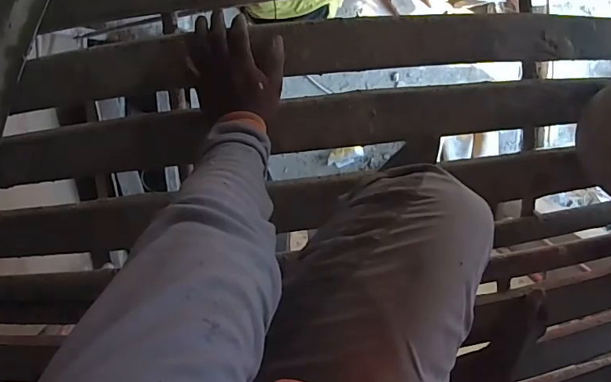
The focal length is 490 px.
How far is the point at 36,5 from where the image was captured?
1.678ft

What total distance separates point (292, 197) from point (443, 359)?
0.908ft

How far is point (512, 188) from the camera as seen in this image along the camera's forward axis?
2.164 feet

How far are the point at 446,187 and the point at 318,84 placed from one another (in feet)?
6.04

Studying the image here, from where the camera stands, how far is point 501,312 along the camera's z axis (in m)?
0.71

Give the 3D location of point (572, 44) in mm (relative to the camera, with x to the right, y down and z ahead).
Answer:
(381, -209, 595)

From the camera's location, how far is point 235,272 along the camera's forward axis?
0.29m

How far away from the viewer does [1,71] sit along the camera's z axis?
51.6cm

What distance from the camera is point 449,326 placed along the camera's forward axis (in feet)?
1.39

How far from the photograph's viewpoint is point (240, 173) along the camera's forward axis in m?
0.42

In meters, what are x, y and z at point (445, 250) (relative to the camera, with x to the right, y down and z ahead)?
(0.123, 0.054, 0.415)

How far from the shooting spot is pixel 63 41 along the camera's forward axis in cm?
171.3

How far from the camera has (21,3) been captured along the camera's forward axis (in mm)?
498

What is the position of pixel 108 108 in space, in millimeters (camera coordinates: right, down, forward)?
(-809, -325, 1840)
